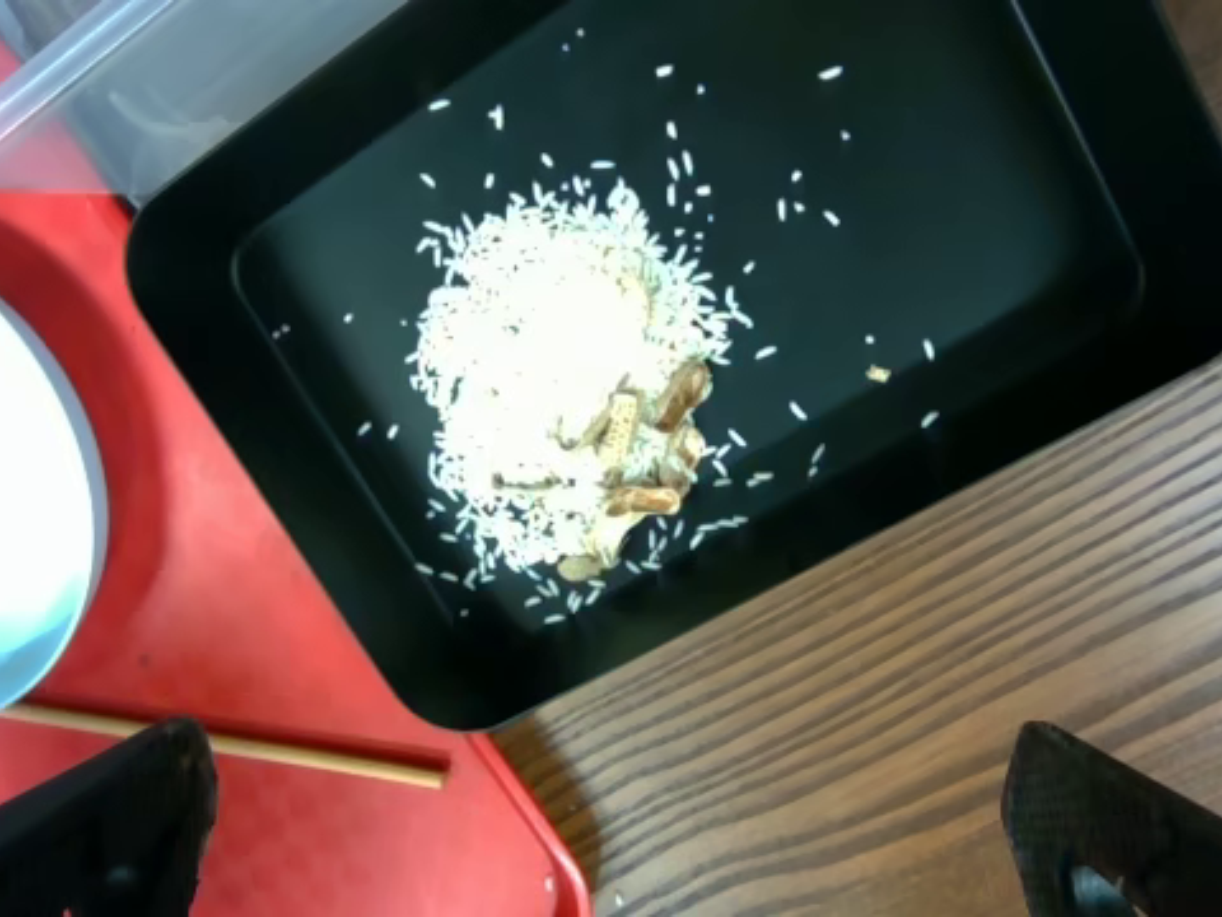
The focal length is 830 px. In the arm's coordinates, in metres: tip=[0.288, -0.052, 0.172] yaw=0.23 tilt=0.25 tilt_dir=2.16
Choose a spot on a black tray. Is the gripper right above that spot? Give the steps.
Black tray: pixel (1050, 243)
Spot straight below the gripper: (659, 459)
Error right in the picture ~ 0.114 m
Error up in the picture ~ 0.068 m
Picture right, in the arm's axes = (cos(yaw), sin(yaw)) = (cos(0.23), sin(0.23)) = (0.974, 0.228)
Picture up, in the arm's axes = (-sin(yaw), cos(yaw)) = (-0.228, 0.974)
Move = error right * picture right + error up * picture up = 0.114 * (0.974, 0.228) + 0.068 * (-0.228, 0.974) = (0.096, 0.092) m
Target = tip + move = (0.288, -0.052) + (0.096, 0.092) = (0.384, 0.040) m
Length of the move = sqrt(0.096**2 + 0.092**2) = 0.133 m
Lined up (within 0.02 m)? 0.133 >= 0.02, so no
